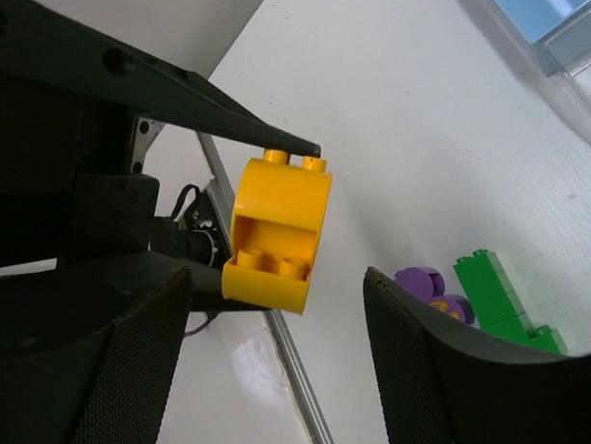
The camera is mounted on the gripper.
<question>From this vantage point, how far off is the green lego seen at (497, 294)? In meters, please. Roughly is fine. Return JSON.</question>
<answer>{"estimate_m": 0.32}</answer>
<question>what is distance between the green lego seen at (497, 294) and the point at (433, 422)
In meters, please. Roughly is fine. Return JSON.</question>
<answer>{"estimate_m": 0.29}</answer>
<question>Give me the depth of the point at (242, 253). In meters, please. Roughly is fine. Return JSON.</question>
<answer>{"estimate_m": 0.14}</answer>
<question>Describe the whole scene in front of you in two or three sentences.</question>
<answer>A yellow toy brick with a curved, open shape is near dark gripper parts, above a pale surface. Green and purple toy pieces lie on the surface toward the lower right, and part of a clear container shows in the upper right corner. The edge of the surface runs diagonally through the view, with some dark equipment beyond it.</answer>
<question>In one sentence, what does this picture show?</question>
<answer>It shows a yellow toy brick by dark gripper parts over a pale surface, with green and purple toy pieces nearby.</answer>
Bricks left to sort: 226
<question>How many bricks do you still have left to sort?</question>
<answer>226 bricks</answer>
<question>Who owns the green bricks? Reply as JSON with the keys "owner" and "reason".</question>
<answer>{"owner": null, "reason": "The photo doesn't show who owns them, so I can't tell."}</answer>
